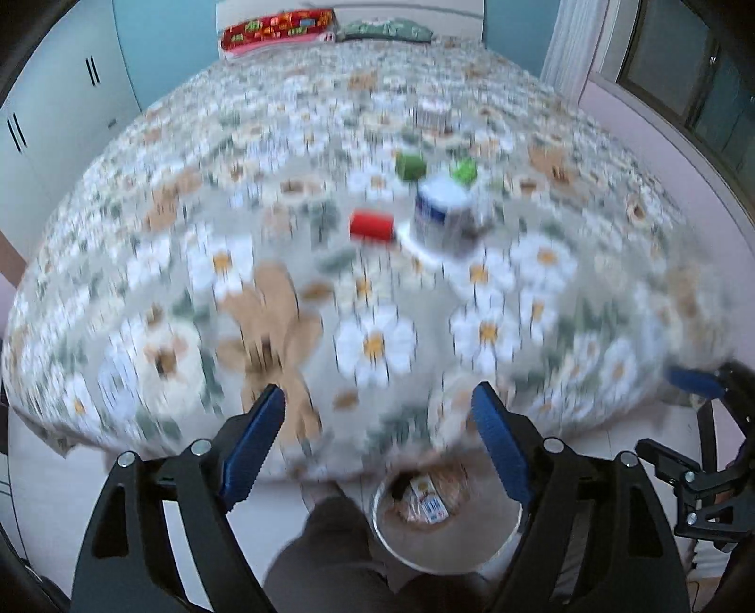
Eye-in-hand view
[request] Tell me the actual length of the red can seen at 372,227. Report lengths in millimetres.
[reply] approx. 44 millimetres
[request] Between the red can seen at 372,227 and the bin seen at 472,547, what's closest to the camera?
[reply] the red can
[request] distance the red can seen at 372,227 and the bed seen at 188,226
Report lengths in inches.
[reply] approx. 9.2 inches
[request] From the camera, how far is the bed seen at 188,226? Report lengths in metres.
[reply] approx. 0.291 metres
